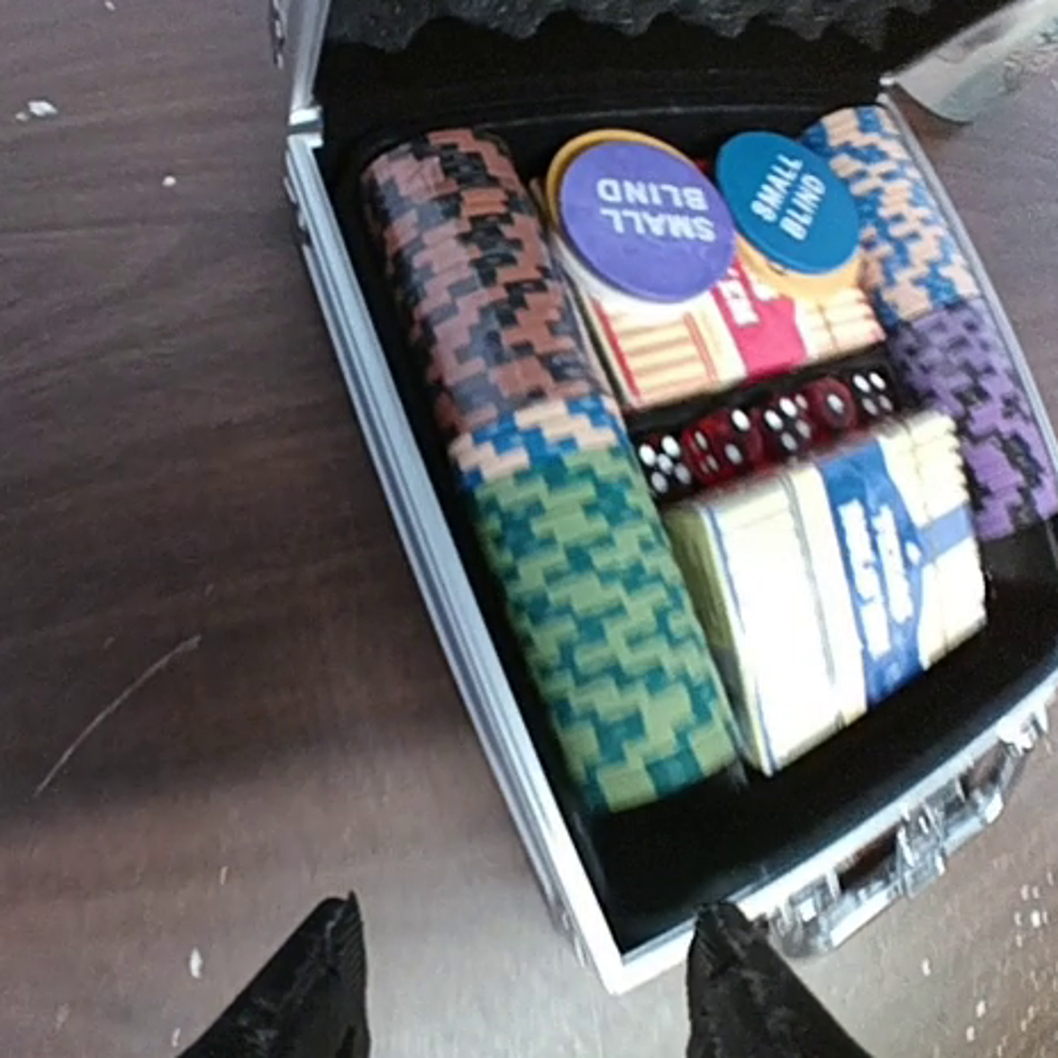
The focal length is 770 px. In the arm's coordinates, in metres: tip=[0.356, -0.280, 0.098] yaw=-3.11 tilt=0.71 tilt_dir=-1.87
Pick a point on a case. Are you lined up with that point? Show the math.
Case: at (847, 833)
Where the gripper would land, going straight down: (431, 845)
Offset right in the picture ≈ 0.094 m
Offset up in the picture ≈ 0.001 m
Picture right, in the arm's axes = (cos(yaw), sin(yaw)) = (cos(-3.11), sin(-3.11)) = (-1.000, -0.032)
Picture up, in the arm's axes = (-sin(yaw), cos(yaw)) = (0.032, -1.000)
Move = offset right × picture right + offset up × picture up = 0.094 × (-1.000, -0.032) + 0.001 × (0.032, -1.000) = (-0.094, -0.004) m
Goal = tip + move = (0.356, -0.280) + (-0.094, -0.004) = (0.262, -0.284) m
Length of the move = √((-0.094)² + (-0.004)²) = 0.094 m
Lined up (within 0.02 m)? 0.094 ≥ 0.02, so no
